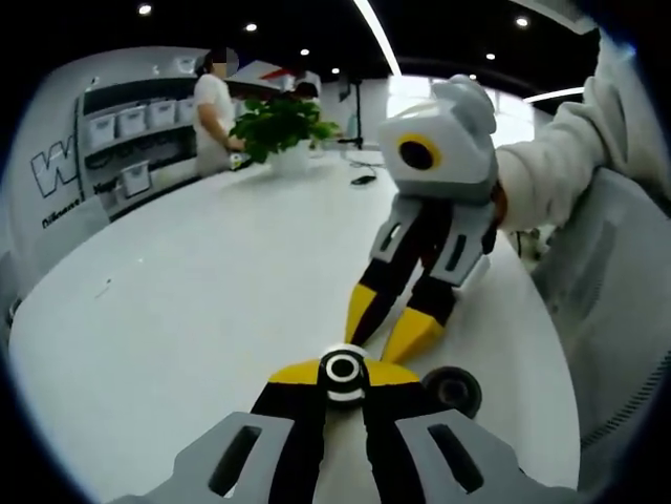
### I want the one farther from the camera, point <517, 337> or the leafy green potted plant at <278, 126>.
the leafy green potted plant at <278, 126>

### What is the distance between the camera and point <187, 155>?
196.5 cm

### Compute the depth of point <303, 258> in camera coordinates.
26.2 cm

